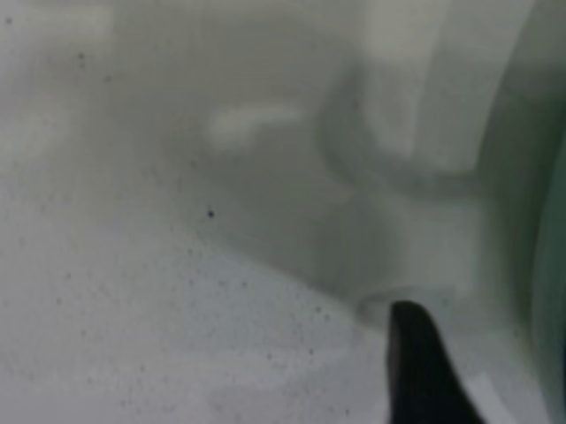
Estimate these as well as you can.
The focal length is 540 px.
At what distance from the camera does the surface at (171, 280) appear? 4.7in
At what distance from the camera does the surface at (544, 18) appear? 4.8in
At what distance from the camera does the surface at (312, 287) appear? 5.1in
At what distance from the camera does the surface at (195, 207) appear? 4.5in
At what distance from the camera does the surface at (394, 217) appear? 5.0in
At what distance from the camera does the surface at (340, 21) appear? 4.3in
